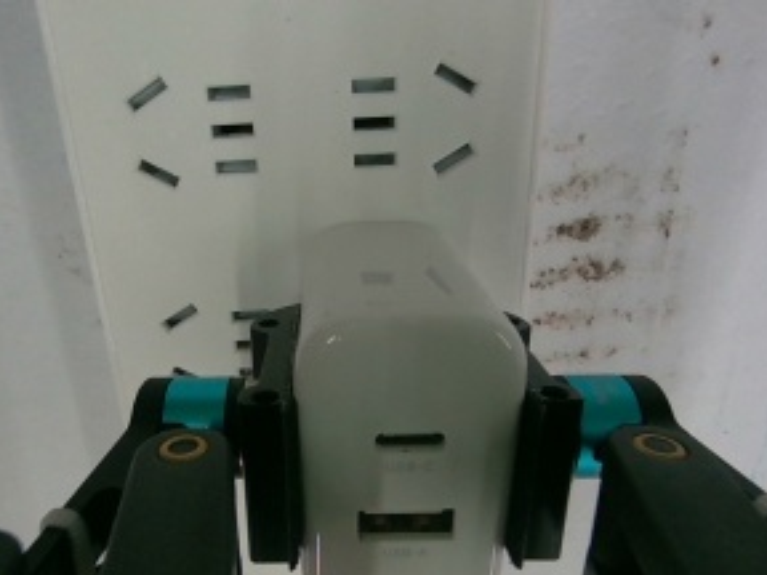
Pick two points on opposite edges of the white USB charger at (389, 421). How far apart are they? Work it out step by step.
Physical span: about 2.8 cm
Opposite edges: (299, 421), (517, 421)
Apparent span = 517 - 299 = 218 px
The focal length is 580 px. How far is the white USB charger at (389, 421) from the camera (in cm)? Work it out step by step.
Distance = focal length * physical span / apparent span = 580 * 2.8 / 218 = 7.4 cm
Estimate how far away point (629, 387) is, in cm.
8.6
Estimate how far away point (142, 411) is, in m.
0.083
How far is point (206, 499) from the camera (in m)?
0.062
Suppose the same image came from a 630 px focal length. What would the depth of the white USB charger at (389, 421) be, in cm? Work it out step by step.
Distance = focal length * physical span / apparent span = 630 * 2.8 / 218 = 8.1 cm
